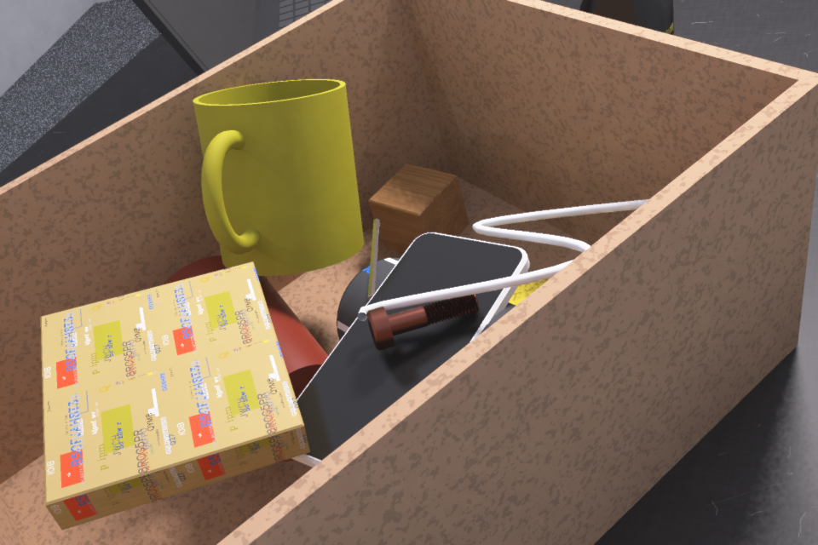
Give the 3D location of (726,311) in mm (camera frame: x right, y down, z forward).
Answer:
(147, 18, 374)

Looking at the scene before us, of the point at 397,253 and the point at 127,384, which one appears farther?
the point at 397,253

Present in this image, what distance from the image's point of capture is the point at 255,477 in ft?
1.540

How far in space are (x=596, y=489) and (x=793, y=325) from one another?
15.3 centimetres

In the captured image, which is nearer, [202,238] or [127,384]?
[127,384]

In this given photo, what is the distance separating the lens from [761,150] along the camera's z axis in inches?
12.97

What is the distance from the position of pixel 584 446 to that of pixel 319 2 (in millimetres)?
725

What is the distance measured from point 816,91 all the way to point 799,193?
51 millimetres

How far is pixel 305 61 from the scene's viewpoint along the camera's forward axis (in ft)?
1.707

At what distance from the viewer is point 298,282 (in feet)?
1.932

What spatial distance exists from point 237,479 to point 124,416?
143 mm

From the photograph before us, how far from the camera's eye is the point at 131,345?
371 mm

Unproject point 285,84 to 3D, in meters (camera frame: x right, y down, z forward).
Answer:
(-0.077, -0.117, 0.503)

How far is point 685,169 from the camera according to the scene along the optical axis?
0.426 metres

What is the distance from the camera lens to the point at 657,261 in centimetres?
31.6

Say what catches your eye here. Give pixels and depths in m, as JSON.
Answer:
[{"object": "cube", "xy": [418, 206], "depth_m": 0.543}, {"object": "mug", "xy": [280, 174], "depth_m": 0.438}]

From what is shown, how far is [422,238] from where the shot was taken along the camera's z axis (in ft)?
1.400

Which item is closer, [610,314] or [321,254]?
[610,314]
